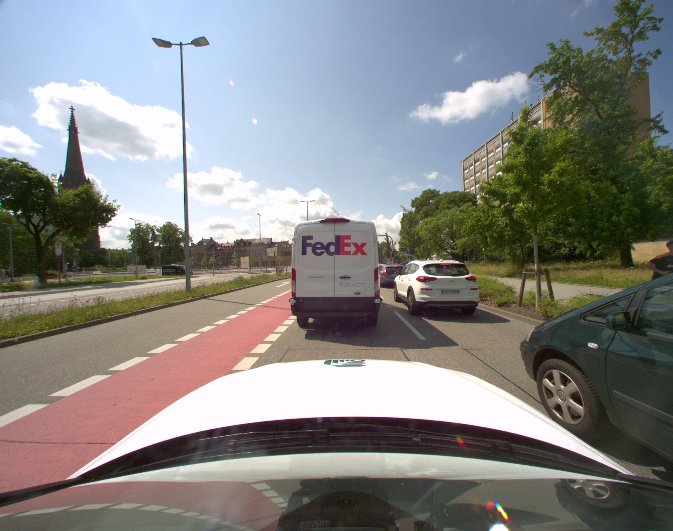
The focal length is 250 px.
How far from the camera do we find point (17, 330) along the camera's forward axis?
540 cm

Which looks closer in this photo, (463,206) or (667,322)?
(667,322)

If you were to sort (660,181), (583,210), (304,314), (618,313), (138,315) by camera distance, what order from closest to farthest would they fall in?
1. (618,313)
2. (304,314)
3. (138,315)
4. (660,181)
5. (583,210)

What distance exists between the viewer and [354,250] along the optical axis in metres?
5.51

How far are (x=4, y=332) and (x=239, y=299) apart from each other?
635 centimetres

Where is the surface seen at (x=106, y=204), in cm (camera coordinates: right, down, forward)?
(-2422, -605, 2598)

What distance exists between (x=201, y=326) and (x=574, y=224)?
20.0 metres

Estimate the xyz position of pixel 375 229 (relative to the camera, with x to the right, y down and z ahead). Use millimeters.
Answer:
(772, -772, 5618)

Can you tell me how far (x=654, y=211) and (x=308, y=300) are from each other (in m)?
20.3

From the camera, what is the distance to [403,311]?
8004 millimetres

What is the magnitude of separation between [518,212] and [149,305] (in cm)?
1178

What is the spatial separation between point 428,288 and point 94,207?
33.1 metres

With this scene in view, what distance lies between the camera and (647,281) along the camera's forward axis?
1762 mm

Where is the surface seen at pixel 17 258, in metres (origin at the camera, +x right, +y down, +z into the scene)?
(-96.98, -1.76, 75.48)

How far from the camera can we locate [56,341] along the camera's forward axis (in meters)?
5.14

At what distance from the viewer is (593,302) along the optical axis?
2113 millimetres

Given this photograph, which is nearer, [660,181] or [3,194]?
[660,181]

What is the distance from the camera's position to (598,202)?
49.6 feet

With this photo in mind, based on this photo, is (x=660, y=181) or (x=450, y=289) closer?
(x=450, y=289)

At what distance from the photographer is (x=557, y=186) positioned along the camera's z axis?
20.3ft

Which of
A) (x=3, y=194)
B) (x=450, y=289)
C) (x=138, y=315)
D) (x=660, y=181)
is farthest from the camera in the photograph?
(x=3, y=194)

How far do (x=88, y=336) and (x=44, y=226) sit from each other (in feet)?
92.9

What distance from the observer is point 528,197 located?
24.1 feet
